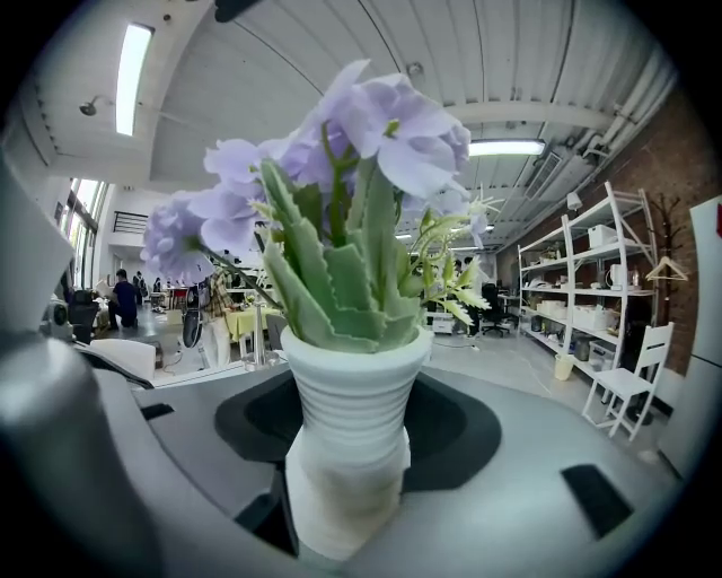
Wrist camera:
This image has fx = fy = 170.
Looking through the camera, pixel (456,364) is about 2014 mm away.
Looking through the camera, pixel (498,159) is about 1702 mm away.
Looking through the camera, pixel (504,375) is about 1549 mm away.
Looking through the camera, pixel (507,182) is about 2130 mm away.
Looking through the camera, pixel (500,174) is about 1991 mm away.
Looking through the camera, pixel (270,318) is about 1578 mm away.
